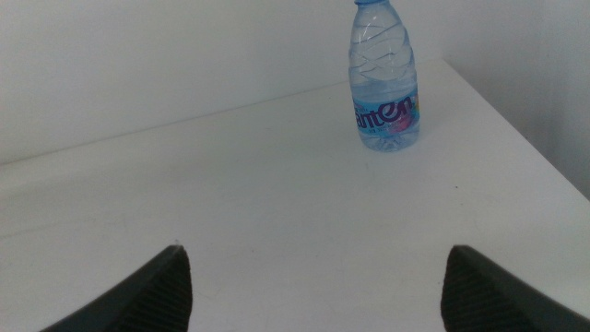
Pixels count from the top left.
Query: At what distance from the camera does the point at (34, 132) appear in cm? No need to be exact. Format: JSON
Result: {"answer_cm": 63}
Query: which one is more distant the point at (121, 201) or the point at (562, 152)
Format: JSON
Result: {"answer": "point at (562, 152)"}
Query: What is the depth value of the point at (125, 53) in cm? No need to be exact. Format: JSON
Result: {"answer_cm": 58}
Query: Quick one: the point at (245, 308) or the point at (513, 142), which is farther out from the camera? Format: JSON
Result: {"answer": "point at (513, 142)"}
